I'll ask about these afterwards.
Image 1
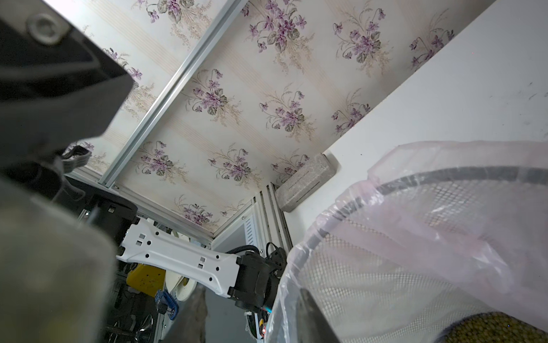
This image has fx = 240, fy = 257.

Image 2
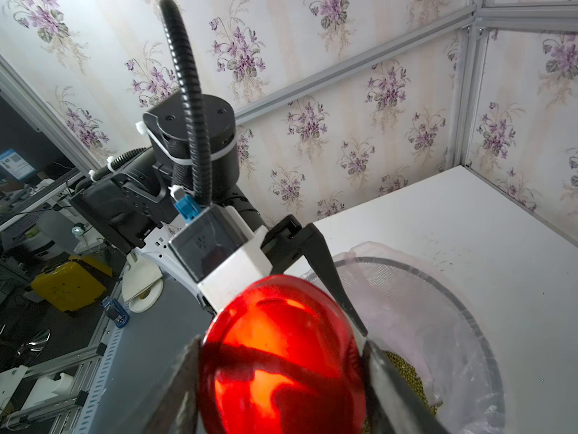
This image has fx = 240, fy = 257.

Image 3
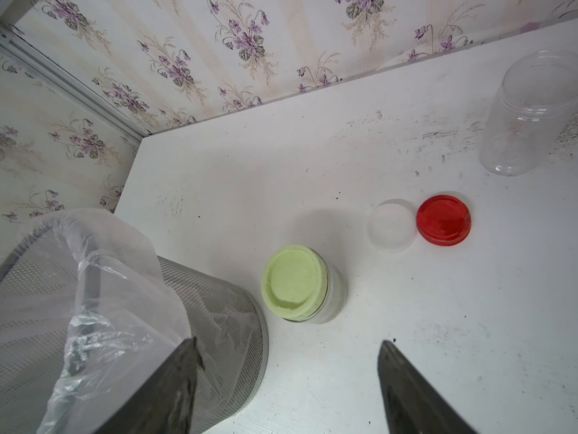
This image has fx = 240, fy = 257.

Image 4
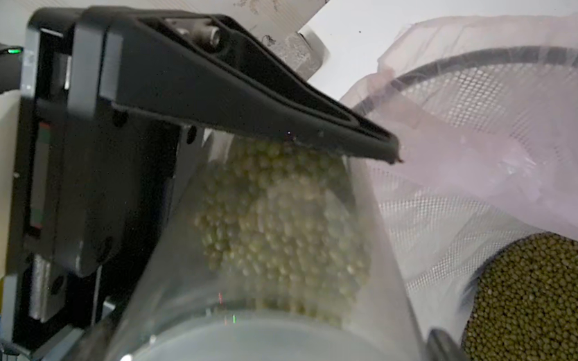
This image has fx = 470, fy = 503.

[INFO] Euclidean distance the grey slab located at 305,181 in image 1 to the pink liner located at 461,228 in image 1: 427mm
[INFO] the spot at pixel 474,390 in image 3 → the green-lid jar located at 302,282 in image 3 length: 211mm
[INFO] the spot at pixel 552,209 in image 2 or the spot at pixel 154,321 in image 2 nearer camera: the spot at pixel 552,209 in image 2
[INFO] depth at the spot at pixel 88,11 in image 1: 418mm
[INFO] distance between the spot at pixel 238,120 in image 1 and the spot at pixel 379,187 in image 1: 487mm
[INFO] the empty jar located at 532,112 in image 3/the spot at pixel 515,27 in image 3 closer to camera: the empty jar located at 532,112 in image 3
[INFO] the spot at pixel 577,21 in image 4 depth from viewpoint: 203mm
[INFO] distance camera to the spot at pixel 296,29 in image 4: 768mm
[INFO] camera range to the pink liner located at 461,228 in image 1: 188mm
